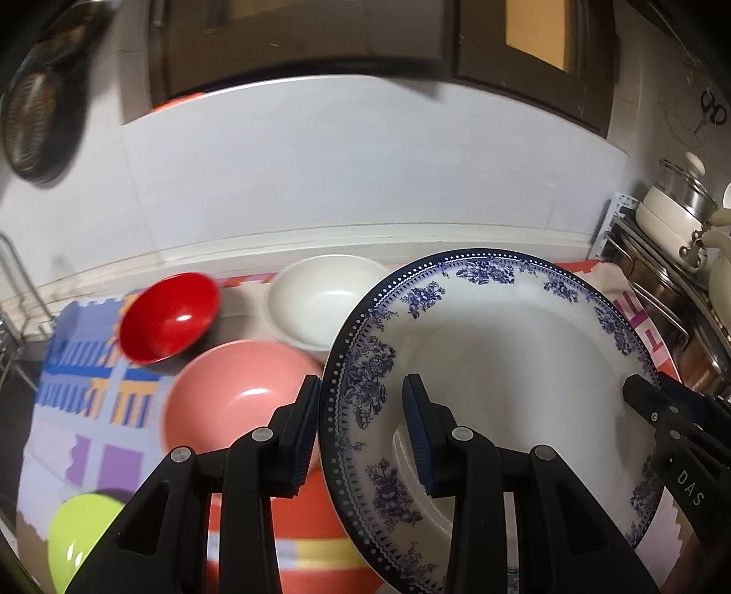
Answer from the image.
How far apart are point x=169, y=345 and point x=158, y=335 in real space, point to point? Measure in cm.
1.8 cm
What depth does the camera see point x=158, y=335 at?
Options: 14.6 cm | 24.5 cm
24.5 cm
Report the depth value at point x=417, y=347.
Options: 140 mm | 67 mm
140 mm
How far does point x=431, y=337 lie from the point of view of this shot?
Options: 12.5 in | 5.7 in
5.7 in
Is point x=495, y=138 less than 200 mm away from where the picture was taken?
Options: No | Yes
No
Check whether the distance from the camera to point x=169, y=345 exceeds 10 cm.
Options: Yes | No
Yes
